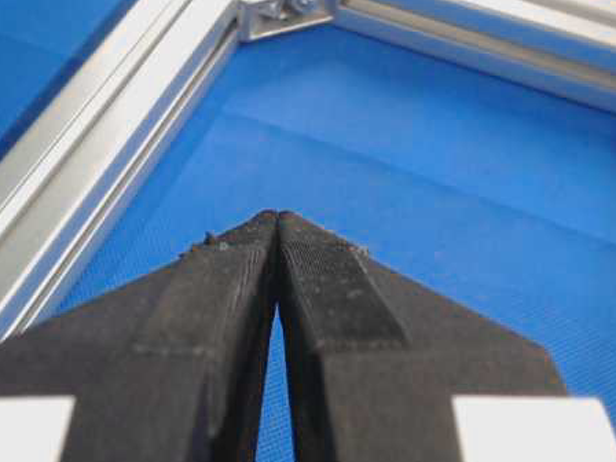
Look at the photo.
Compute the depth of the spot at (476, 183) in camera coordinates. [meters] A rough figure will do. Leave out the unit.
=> 0.28
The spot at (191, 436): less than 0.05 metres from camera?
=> No
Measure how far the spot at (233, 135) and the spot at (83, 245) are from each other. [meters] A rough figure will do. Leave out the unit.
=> 0.07
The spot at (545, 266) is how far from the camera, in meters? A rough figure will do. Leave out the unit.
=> 0.26
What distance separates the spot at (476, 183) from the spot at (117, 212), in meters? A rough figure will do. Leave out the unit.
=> 0.11
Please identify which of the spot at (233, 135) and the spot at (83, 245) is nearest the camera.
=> spot at (83, 245)
